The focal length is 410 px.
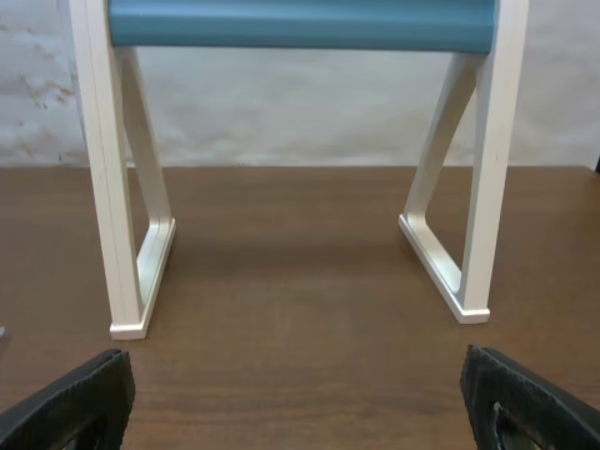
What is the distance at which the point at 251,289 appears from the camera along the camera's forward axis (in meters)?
0.384

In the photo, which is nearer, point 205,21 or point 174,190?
point 205,21

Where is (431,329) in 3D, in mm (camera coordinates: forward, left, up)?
(349, -113, -89)

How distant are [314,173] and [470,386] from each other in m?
0.527

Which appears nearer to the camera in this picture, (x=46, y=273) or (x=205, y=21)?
(x=205, y=21)

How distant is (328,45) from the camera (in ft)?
0.925

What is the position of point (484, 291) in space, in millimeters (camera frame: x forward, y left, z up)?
(349, -157, -57)

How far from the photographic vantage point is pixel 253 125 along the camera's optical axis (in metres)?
0.597

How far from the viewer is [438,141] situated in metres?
0.401

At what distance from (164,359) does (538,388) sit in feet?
0.946

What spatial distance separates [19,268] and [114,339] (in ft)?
0.501

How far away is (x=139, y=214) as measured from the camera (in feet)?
1.607

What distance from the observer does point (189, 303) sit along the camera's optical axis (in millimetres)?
366

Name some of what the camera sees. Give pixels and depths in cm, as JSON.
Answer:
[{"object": "stand", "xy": [301, 25], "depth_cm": 27.5}]

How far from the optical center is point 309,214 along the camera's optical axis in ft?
1.659

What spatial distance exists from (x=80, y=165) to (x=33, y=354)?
14.28 inches

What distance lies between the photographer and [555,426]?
0.218 feet

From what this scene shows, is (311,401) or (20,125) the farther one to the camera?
(20,125)
